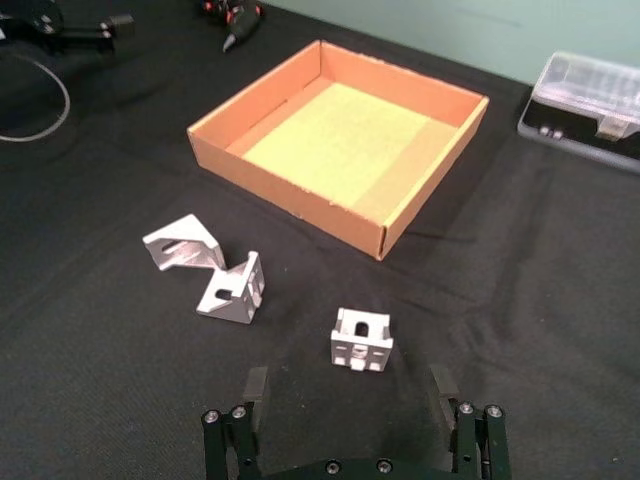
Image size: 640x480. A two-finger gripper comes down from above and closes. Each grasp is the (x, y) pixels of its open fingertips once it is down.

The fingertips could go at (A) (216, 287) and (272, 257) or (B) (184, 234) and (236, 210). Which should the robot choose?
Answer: A

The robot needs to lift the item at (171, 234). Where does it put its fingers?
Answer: [[174, 329], [246, 241]]

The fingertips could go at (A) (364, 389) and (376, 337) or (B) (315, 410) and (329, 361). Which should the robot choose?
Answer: A

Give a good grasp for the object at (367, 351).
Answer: [[355, 398], [356, 327]]

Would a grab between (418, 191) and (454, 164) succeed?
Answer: No

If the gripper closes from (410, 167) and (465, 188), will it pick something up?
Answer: Yes

